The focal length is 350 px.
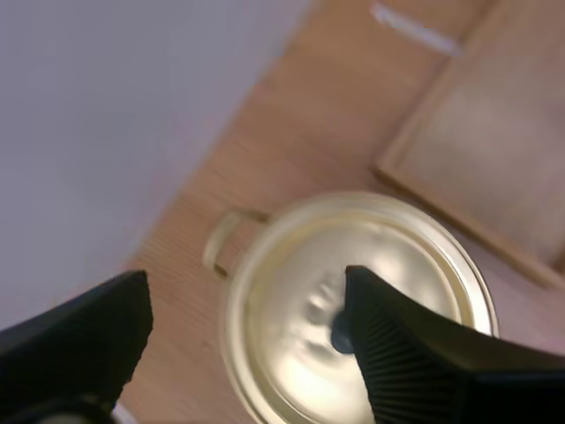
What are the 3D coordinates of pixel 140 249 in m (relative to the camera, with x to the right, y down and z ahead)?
(-0.155, 0.040, 0.359)

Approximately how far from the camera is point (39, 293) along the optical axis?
0.25 meters

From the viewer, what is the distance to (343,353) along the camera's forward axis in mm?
225

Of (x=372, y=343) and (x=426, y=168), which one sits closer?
(x=372, y=343)

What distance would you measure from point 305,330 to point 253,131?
210 millimetres

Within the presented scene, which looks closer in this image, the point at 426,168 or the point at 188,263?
the point at 426,168

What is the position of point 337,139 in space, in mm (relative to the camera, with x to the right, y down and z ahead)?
(47, -70, 334)

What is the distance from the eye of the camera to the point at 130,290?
103 millimetres

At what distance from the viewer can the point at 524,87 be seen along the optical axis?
295 millimetres

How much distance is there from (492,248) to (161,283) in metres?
0.31

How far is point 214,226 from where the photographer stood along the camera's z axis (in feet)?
1.14

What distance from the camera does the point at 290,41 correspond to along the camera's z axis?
1.198ft

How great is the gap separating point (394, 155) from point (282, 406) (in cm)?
22.8

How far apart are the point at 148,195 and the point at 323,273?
171 millimetres

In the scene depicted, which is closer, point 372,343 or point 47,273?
point 372,343

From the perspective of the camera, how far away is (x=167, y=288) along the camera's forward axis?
1.138ft

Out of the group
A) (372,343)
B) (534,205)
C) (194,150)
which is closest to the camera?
(372,343)

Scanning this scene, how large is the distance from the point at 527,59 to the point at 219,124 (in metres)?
0.29

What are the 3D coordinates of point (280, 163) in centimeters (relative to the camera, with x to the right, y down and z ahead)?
(-0.9, -4.7, 34.4)

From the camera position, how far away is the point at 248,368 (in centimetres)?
23.8

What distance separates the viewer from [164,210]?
34.8cm

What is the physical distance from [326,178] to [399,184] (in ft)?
0.22

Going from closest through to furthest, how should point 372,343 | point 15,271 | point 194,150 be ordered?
point 372,343 → point 15,271 → point 194,150
